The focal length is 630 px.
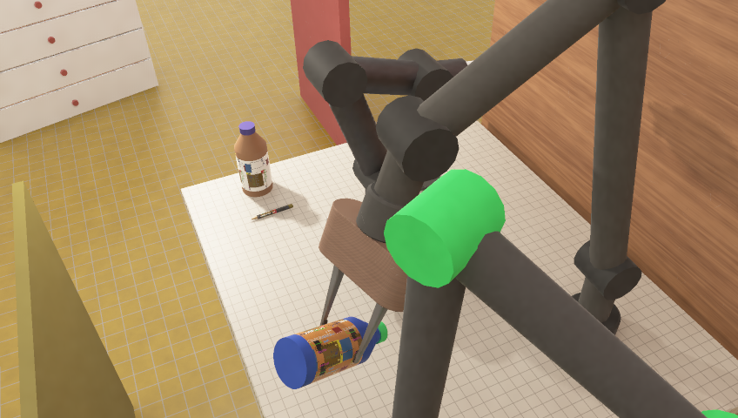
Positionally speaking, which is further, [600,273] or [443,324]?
[600,273]

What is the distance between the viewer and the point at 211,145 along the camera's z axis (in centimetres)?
258.8

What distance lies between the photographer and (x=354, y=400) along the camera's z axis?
93.2cm

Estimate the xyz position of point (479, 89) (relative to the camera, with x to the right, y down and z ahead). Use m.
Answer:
(0.112, -0.121, 0.635)

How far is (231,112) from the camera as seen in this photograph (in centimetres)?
277.7

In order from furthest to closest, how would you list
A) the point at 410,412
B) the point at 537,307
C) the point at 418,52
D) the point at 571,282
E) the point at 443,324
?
1. the point at 571,282
2. the point at 418,52
3. the point at 410,412
4. the point at 443,324
5. the point at 537,307

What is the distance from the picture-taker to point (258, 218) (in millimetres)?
1236

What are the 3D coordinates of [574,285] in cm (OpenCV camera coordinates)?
(35.8, 13.2, 109.2)

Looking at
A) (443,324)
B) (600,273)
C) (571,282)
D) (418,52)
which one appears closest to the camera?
(443,324)

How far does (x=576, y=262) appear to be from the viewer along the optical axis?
0.95 metres

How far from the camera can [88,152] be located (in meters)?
2.57

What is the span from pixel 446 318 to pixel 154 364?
151.6cm

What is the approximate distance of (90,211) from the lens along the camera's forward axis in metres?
2.29

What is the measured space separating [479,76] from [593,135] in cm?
66.5

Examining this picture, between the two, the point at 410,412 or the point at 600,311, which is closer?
the point at 410,412

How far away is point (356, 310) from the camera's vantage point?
1061 millimetres

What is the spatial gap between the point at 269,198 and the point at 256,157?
10.0 cm

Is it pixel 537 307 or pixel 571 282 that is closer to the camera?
pixel 537 307

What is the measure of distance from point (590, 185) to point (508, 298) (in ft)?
3.03

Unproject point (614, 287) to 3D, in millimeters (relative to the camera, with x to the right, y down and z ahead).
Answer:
(357, 114, 912)

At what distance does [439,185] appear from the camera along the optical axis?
42.2cm

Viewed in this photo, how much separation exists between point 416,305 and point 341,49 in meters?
0.54

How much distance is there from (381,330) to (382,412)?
15.0 centimetres
